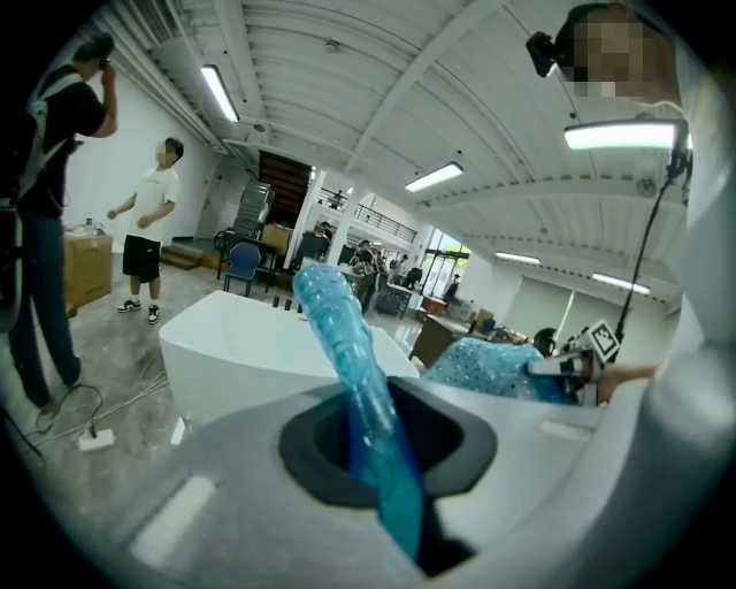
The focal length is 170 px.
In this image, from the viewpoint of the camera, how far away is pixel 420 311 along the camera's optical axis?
4892 millimetres

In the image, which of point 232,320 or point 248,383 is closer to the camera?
point 248,383

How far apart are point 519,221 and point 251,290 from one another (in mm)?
5081

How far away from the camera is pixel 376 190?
11.560ft

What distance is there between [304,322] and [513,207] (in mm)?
3526

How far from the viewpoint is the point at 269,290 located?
2956 mm

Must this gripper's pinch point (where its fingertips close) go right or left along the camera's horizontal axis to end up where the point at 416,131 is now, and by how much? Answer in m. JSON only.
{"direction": "right", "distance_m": 0.477}

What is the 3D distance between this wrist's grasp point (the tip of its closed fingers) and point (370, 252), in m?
3.32

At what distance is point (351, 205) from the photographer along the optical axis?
11.245 ft

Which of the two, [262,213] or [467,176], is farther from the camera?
[262,213]

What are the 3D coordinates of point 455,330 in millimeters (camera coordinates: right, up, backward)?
(905, -462, -1889)

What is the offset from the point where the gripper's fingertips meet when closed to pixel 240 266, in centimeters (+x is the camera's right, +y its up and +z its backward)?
(-201.3, 41.5, -204.7)

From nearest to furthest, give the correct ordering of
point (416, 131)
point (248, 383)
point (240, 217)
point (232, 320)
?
point (248, 383) → point (232, 320) → point (416, 131) → point (240, 217)

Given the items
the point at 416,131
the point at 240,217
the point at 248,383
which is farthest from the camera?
the point at 240,217

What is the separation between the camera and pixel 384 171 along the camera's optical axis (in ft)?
9.78

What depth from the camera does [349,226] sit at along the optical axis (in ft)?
11.48

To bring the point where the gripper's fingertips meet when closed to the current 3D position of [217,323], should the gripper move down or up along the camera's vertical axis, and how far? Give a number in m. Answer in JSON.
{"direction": "down", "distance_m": 0.135}

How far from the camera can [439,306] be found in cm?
474.0

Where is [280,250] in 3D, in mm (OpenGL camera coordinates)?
(-1944, 813, -3155)

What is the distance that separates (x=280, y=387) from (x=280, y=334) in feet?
1.19

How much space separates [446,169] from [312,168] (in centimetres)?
304.6

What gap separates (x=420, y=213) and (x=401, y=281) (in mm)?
2052

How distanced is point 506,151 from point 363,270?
284.8 centimetres

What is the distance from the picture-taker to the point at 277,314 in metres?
1.18

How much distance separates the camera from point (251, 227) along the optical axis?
9.738ft

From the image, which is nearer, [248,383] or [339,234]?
[248,383]

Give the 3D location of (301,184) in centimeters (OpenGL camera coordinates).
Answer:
(-184.6, 259.4, -366.0)
